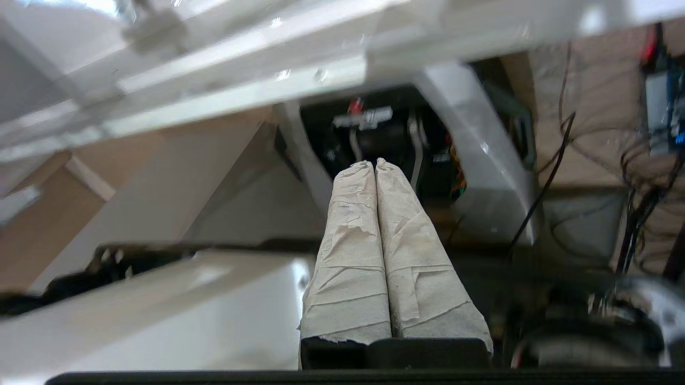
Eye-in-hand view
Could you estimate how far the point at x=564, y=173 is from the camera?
About 885 millimetres from the camera.
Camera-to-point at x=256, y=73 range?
It's roughly 246 millimetres from the lens.
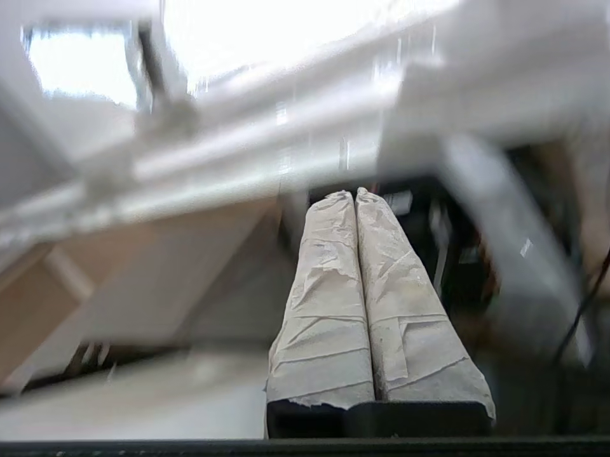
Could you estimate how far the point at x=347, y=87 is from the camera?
About 309 millimetres from the camera.
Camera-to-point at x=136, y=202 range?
It's roughly 404 millimetres from the lens.
